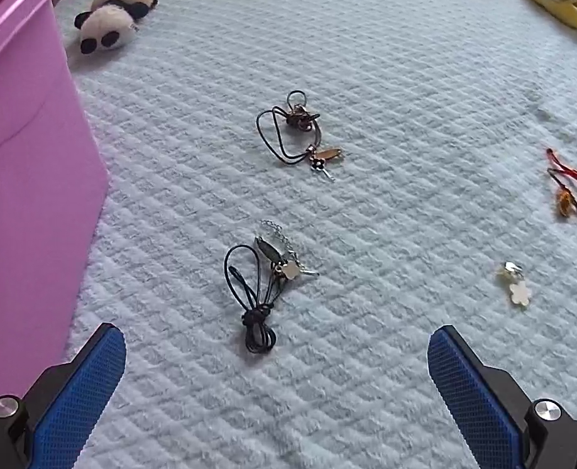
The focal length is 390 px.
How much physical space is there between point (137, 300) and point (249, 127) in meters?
0.165

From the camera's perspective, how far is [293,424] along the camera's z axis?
200 millimetres

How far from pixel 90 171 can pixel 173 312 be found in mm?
115

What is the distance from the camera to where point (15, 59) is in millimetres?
129

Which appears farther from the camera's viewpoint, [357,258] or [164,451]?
[357,258]

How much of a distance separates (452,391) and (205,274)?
183mm

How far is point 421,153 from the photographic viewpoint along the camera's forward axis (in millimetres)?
301

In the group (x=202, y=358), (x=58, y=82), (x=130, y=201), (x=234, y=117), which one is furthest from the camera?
(x=234, y=117)

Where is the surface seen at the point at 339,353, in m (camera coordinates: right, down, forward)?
(0.031, 0.071, 0.222)

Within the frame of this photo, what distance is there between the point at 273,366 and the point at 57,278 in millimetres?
141

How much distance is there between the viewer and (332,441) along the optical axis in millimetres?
197

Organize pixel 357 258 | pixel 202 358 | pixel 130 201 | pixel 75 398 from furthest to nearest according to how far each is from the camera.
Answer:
pixel 130 201, pixel 357 258, pixel 202 358, pixel 75 398

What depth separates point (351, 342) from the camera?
22.5cm

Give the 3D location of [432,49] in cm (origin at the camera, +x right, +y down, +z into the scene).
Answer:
(16.3, -20.5, 37.6)

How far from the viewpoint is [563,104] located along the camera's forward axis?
1.137 ft

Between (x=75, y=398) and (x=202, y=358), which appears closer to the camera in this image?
(x=75, y=398)

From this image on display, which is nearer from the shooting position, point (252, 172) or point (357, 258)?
point (357, 258)

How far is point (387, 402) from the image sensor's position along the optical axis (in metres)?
0.206

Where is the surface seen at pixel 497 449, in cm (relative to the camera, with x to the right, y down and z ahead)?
(4.7, 4.8, 6.7)

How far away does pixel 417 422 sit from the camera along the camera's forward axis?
199 mm

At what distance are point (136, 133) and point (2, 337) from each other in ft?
0.713

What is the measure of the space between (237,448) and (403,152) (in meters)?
0.249

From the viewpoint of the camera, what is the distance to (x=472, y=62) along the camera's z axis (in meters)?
0.372
